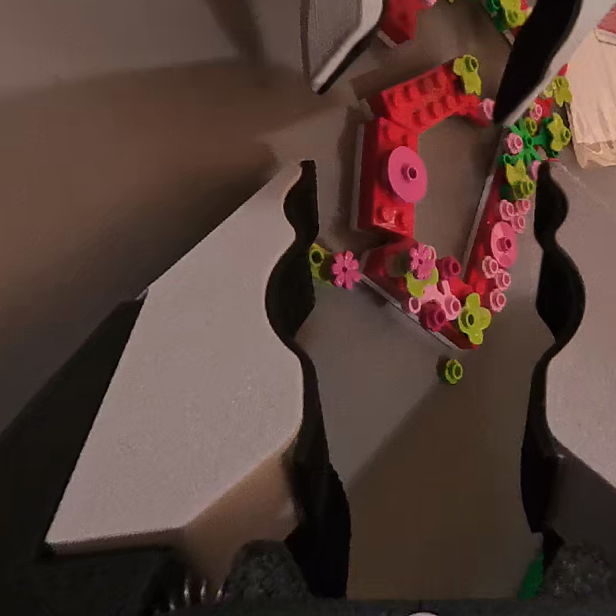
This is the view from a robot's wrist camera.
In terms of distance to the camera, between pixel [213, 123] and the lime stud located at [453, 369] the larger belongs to the lime stud located at [453, 369].
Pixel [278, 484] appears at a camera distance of 75 millimeters.
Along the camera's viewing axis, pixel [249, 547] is 67 millimeters out.
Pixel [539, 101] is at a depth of 226 millimeters.
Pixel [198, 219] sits 146 millimeters from the camera.
